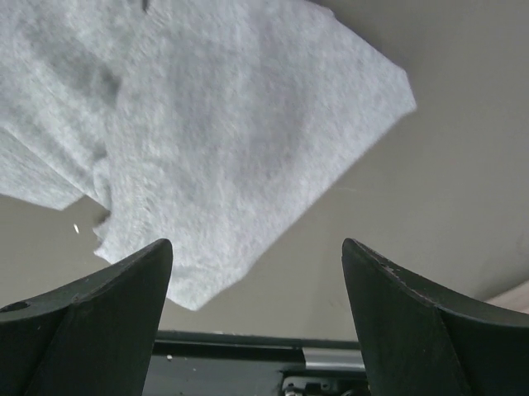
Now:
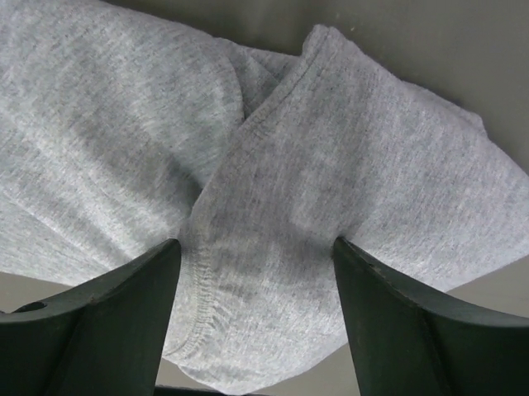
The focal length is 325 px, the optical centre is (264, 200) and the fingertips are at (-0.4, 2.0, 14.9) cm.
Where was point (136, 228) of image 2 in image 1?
[83, 132]
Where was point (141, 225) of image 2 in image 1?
[87, 130]
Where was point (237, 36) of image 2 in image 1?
out of view
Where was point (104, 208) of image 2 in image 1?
[53, 109]
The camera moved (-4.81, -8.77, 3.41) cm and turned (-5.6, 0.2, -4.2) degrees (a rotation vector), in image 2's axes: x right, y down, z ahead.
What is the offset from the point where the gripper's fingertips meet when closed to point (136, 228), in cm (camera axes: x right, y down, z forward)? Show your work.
Match in image 1: (83, 132)
Lens distortion: small
Without the rotation = (83, 132) rotated by (5.6, -0.2, 4.2) degrees = (83, 84)
Disparity in y = 84 - 228 = -144 px
Pixels from centre = 84 - 200 = -116 px
Depth = (focal length * move down - pixels from centre * move ahead) / disparity = (325 * (-8.77) - (-116) * 3.41) / (-144) = (-2850.25 - (-395.56)) / (-144) = -2454.69 / (-144) = 17.0 cm
Right of the camera = (x - centre x) * depth / focal length = (136 - 264) * 17.0 / 325 = -6.7 cm
Down from the camera = (y - centre y) * depth / focal length = (228 - 200) * 17.0 / 325 = 1.5 cm
From the fingertips = (right, down, depth) - fingertips = (-6.7, 1.5, 17.0) - (-0.4, 2.0, 14.9) = (-6.3, -0.5, 2.1) cm
Between the fingers? no
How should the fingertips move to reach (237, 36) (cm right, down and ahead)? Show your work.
Match in image 1: out of view, so can't triangulate
Depth by eye ≈ 13.3 cm
Right of the camera = (x - centre x) * depth / focal length = (237 - 264) * 13.3 / 325 = -1.1 cm
Down from the camera = (y - centre y) * depth / focal length = (36 - 200) * 13.3 / 325 = -6.7 cm
From the fingertips = (right, down, depth) - fingertips = (-1.1, -6.7, 13.3) - (-0.4, 2.0, 14.9) = (-0.7, -8.7, -1.6) cm
Between the fingers? no
